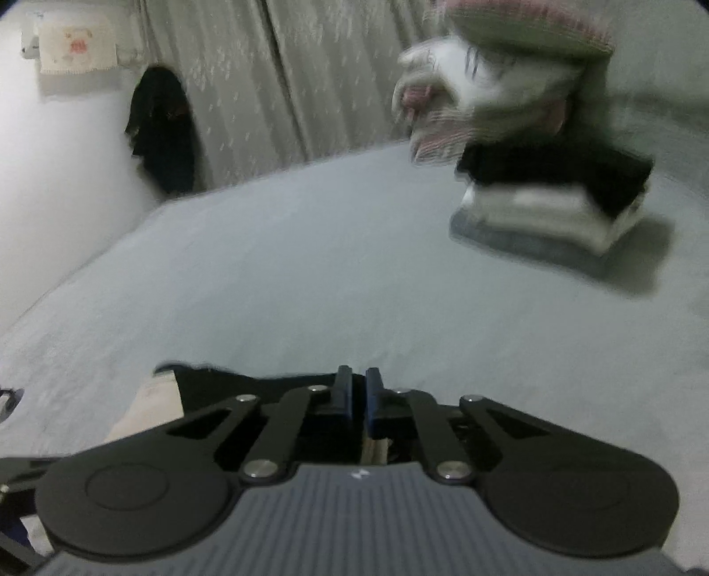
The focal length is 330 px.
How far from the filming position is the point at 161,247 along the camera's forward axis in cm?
80.4

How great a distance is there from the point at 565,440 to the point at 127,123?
2749mm

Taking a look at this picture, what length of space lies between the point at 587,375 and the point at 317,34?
2.417 m

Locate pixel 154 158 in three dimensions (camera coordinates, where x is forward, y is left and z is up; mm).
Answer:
(1910, 1465, 970)

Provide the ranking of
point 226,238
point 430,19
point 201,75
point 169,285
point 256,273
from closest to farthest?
1. point 256,273
2. point 169,285
3. point 226,238
4. point 430,19
5. point 201,75

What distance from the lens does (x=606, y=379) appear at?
0.534 feet

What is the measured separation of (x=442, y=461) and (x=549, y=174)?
0.267 meters

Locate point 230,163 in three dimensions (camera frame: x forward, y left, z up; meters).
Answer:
(2.241, 0.969, 0.980)

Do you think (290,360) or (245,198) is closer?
(290,360)

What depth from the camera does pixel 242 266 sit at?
49.0 cm

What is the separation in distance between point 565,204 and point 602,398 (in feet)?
0.529

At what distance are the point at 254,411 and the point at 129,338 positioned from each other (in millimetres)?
415

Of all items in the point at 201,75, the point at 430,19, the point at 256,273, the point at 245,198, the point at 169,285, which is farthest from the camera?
the point at 201,75

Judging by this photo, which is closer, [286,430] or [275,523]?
[275,523]

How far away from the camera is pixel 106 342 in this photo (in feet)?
1.267

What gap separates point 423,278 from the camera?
329mm

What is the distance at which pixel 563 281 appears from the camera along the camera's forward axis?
0.263 meters

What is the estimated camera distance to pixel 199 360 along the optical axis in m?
0.295

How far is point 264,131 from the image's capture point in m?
2.112

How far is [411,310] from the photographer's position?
28.5cm

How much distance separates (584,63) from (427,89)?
1.423 feet

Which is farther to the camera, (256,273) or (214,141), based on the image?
(214,141)

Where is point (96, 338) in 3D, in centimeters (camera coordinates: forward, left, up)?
(41.0, 42.5, -7.2)
